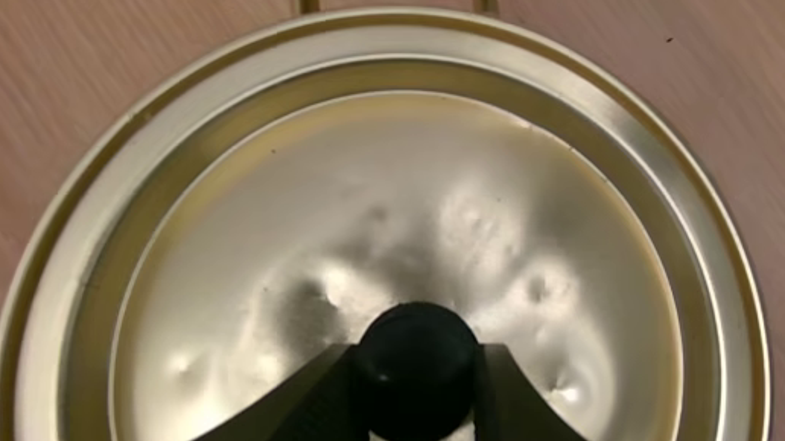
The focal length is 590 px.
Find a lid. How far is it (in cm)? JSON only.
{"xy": [352, 164], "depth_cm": 14.9}
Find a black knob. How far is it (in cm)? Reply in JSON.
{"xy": [416, 352], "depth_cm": 11.7}
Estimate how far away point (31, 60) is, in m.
0.221
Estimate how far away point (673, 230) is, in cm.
15.2
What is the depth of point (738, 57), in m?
0.248
